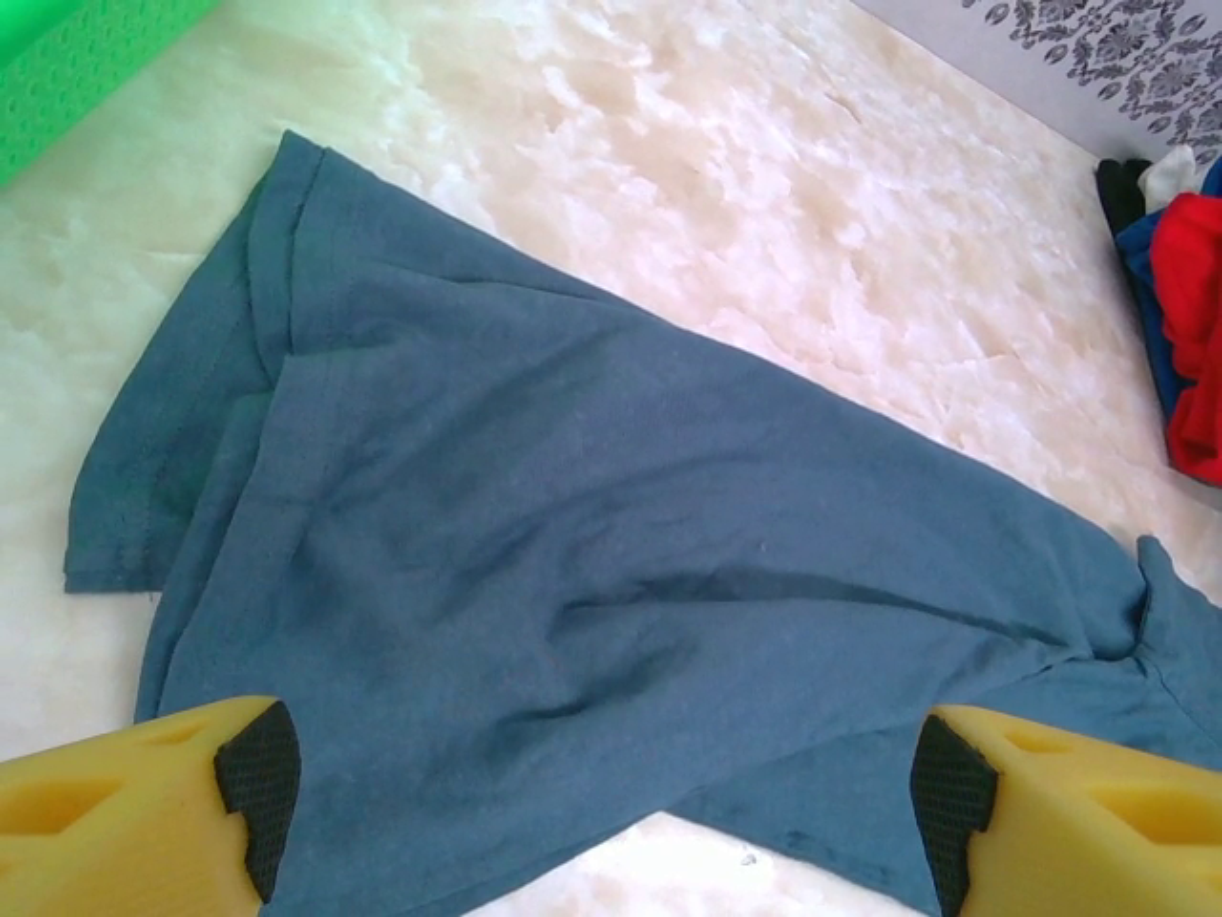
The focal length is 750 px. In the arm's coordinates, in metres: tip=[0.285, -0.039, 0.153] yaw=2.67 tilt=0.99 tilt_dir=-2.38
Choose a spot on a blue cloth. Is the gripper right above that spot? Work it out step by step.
Blue cloth: at (566, 572)
Going straight down, the gripper lands at: (369, 786)
Offset right in the picture ≈ 0.055 m
Offset up in the picture ≈ 0.068 m
Picture right, in the arm's axes = (cos(yaw), sin(yaw)) = (cos(2.67), sin(2.67)) = (-0.891, 0.454)
Picture up, in the arm's axes = (-sin(yaw), cos(yaw)) = (-0.454, -0.891)
Move = offset right × picture right + offset up × picture up = 0.055 × (-0.891, 0.454) + 0.068 × (-0.454, -0.891) = (-0.080, -0.036) m
Target = tip + move = (0.285, -0.039) + (-0.080, -0.036) = (0.205, -0.075) m
Distance to move = √((-0.080)² + (-0.036)²) = 0.088 m
Lined up (within 0.02 m)? 0.088 ≥ 0.02, so no
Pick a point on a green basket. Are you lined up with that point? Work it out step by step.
Green basket: at (65, 48)
Going straight down, the gripper lands at: (369, 786)
Offset right in the picture ≈ -0.113 m
Offset up in the picture ≈ 0.169 m
Picture right, in the arm's axes = (cos(yaw), sin(yaw)) = (cos(2.67), sin(2.67)) = (-0.891, 0.454)
Picture up, in the arm's axes = (-sin(yaw), cos(yaw)) = (-0.454, -0.891)
Move = offset right × picture right + offset up × picture up = -0.113 × (-0.891, 0.454) + 0.169 × (-0.454, -0.891) = (0.024, -0.202) m
Target = tip + move = (0.285, -0.039) + (0.024, -0.202) = (0.309, -0.241) m
Distance to move = √(0.024² + (-0.202)²) = 0.203 m
Lined up (within 0.02 m)? 0.203 ≥ 0.02, so no
